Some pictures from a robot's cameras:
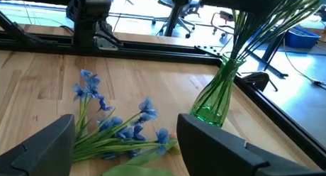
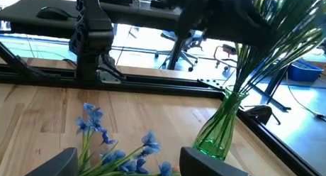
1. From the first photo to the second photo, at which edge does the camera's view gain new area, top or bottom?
top
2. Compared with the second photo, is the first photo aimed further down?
yes
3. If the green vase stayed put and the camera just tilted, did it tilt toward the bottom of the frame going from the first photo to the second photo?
no
